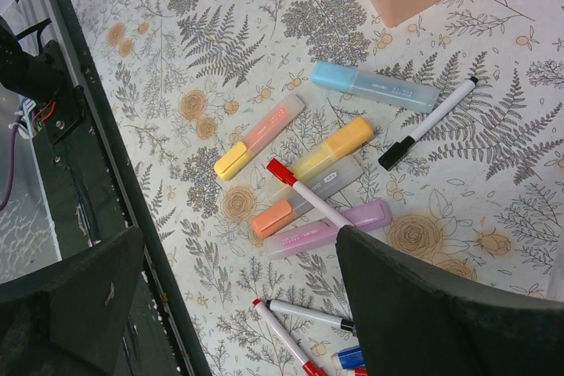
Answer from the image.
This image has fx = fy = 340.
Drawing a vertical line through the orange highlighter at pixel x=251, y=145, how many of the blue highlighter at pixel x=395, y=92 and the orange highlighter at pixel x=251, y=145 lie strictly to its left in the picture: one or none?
none

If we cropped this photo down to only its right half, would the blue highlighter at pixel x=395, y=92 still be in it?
yes

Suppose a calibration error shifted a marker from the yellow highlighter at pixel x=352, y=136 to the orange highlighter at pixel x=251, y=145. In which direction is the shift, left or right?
left

